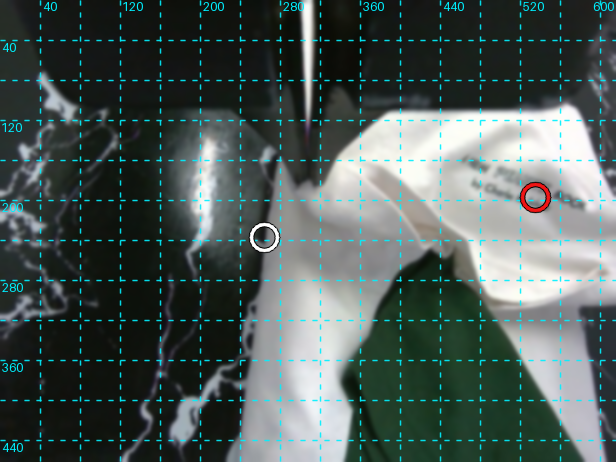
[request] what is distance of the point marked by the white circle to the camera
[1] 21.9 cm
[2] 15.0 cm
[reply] [1]
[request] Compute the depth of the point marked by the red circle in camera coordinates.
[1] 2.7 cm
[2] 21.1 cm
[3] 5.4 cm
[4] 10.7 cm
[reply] [2]
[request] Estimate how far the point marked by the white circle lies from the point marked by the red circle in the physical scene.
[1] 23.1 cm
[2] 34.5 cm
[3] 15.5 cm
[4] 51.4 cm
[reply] [3]
